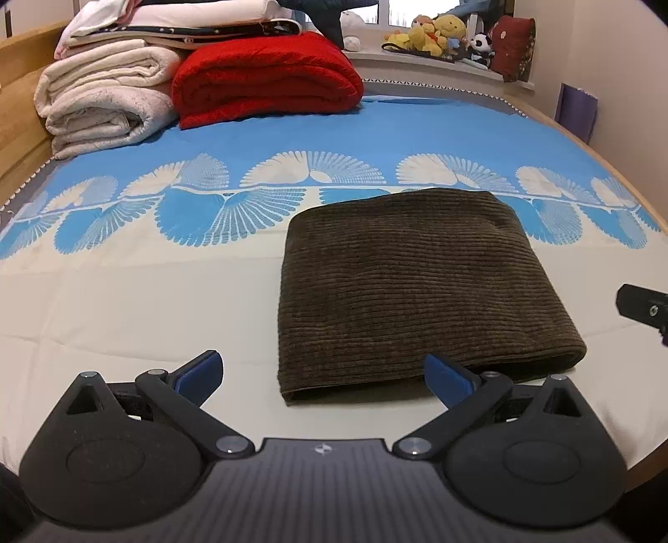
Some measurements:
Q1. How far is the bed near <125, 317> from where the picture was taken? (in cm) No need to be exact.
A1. 33

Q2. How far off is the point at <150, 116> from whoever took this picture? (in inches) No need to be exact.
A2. 28

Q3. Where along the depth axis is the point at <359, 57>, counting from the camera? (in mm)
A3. 1089

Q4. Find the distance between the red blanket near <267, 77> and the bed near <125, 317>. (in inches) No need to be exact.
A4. 28

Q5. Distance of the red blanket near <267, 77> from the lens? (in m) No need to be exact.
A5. 0.71

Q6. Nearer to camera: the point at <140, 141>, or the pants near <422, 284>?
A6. pants near <422, 284>

